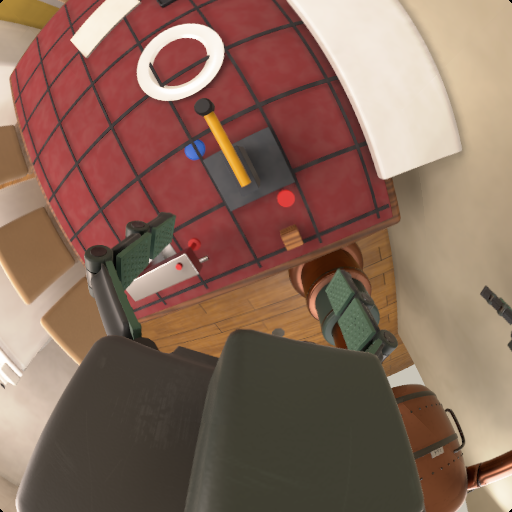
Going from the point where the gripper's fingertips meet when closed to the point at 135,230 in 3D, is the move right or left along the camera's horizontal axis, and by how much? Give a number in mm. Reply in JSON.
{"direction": "left", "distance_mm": 74}

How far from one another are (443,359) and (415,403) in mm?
973

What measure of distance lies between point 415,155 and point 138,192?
2.680 feet

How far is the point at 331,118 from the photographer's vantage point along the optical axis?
46.7 centimetres

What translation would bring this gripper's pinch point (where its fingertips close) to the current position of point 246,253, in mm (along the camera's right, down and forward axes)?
(-29, -7, 485)

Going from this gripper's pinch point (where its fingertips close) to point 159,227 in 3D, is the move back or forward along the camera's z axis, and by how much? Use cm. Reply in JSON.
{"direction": "back", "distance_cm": 3.9}

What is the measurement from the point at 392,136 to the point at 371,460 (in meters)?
0.632

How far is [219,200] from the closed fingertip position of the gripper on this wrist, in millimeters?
453

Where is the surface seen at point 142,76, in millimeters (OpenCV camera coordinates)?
(-322, -509, 404)

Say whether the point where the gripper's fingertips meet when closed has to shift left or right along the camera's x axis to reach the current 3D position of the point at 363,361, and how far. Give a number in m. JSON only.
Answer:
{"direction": "right", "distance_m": 0.020}

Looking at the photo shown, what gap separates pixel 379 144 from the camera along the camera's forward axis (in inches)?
17.40

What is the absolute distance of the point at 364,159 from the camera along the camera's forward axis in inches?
20.08

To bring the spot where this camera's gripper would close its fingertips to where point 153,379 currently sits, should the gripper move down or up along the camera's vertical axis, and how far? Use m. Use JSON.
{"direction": "down", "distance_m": 0.027}

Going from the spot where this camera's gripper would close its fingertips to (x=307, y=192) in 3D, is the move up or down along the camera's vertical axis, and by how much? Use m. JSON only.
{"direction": "up", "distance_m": 0.173}

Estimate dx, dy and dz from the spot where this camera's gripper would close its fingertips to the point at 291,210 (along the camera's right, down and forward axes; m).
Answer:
(0.099, -0.126, 0.419)

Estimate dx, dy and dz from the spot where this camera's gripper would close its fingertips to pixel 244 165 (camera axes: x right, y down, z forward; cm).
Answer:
(-2.2, -17.7, 22.7)

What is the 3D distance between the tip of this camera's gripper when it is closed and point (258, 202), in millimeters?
438

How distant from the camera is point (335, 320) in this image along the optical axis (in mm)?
888

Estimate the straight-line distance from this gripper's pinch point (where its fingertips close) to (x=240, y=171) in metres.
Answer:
0.278

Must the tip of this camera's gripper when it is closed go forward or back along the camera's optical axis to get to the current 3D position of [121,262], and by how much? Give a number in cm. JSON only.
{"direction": "back", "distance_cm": 7.8}
